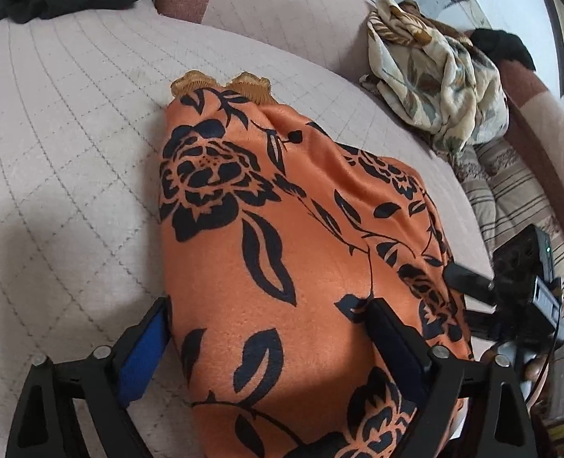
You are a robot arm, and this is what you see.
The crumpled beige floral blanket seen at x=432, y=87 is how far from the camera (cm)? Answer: 38.6 cm
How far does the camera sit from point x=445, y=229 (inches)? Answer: 12.9 in
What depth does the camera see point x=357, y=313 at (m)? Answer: 0.094 m
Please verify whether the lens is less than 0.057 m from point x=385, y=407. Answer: no
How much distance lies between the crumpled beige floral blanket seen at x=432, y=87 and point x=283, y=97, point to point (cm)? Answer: 37.4 cm
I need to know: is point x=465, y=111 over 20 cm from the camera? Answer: yes
